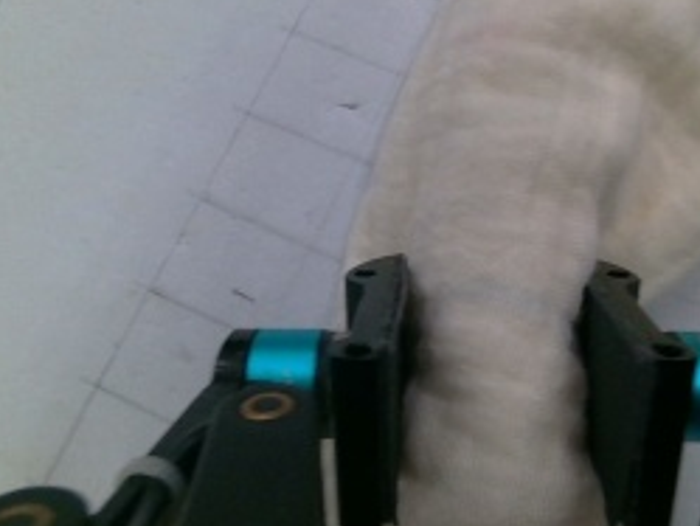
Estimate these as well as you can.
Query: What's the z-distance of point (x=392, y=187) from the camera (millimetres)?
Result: 101 mm.
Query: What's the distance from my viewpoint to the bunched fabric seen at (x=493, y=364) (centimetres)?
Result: 7.9 cm.
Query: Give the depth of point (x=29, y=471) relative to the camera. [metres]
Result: 0.116 m.
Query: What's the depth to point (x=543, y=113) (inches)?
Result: 3.4 in.
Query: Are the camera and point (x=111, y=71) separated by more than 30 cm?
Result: No.
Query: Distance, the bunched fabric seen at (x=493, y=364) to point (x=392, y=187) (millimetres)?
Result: 36 mm.
